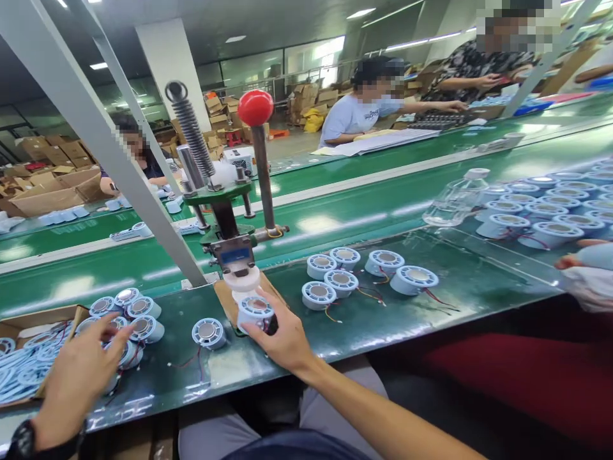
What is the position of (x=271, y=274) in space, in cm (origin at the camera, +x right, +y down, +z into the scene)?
(-8.3, 14.8, 51.1)

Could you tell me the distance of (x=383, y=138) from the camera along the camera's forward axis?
1433mm

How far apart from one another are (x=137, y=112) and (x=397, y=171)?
1.073 m

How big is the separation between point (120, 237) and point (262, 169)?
715 mm

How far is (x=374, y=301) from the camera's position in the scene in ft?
1.625

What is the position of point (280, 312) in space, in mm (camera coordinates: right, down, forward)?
(-36, 167, 315)

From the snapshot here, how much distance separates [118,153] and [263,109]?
6.83 inches

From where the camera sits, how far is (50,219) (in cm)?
62.2

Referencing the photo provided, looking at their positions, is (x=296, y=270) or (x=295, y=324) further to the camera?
(x=296, y=270)

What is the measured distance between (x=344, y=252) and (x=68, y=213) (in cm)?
126.2

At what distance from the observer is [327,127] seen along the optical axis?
149.0 centimetres

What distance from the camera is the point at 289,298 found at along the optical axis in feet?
1.501

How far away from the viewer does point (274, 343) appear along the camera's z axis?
28.4cm

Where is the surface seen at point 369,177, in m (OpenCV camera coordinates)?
(0.233, -0.281, 1.008)

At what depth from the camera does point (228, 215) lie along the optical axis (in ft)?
0.702

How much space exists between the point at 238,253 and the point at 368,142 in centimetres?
135.6

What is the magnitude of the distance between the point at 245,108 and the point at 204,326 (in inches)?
16.86

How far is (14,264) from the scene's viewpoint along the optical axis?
395 mm

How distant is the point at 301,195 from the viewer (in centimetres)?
85.3
